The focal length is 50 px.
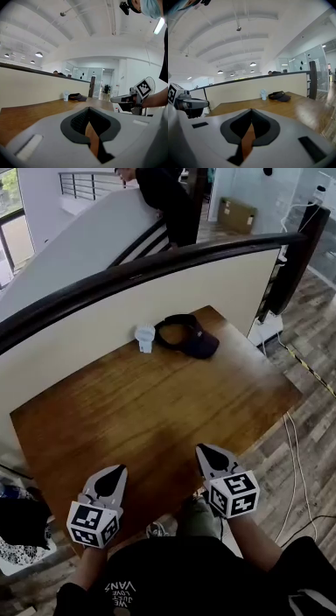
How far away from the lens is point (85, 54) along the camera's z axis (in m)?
2.135

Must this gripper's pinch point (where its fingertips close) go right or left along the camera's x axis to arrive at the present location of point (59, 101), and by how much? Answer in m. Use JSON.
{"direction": "left", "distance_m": 0.284}

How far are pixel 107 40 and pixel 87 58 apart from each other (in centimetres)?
126.6

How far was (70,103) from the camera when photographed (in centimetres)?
49.0

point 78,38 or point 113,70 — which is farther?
point 113,70

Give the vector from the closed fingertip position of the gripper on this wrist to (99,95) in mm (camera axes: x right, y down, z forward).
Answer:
(1159, 887, 3665)

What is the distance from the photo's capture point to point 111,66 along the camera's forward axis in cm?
320.1

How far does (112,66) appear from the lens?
10.358 feet

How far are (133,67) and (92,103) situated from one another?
1.985 m

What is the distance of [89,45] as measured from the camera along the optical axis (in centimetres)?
206.8

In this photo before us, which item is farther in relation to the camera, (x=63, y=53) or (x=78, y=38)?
(x=63, y=53)

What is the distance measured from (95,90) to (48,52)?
540.5 centimetres

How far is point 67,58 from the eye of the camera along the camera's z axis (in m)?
2.725

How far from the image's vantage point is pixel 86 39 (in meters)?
2.179

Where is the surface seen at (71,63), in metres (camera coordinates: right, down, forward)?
(-1.125, -1.742, 4.017)

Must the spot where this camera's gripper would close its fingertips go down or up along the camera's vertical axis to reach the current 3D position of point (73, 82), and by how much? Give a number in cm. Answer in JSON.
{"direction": "up", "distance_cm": 6.9}

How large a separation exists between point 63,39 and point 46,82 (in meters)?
3.832

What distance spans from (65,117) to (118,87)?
9.815 feet

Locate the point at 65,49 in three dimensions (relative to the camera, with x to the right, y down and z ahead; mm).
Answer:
(-1233, -2267, 2846)

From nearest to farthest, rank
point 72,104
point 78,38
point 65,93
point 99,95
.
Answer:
1. point 72,104
2. point 65,93
3. point 78,38
4. point 99,95

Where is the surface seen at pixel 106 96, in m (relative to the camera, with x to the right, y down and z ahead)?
(1.889, 1.075, 3.938)

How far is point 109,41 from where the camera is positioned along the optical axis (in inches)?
63.55

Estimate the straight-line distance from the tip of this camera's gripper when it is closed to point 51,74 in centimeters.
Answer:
49.0

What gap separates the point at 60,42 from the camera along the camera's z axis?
2850 millimetres

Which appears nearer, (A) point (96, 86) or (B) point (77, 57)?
(B) point (77, 57)

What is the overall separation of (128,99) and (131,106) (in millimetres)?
44

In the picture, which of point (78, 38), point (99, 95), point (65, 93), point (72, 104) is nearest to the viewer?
point (72, 104)
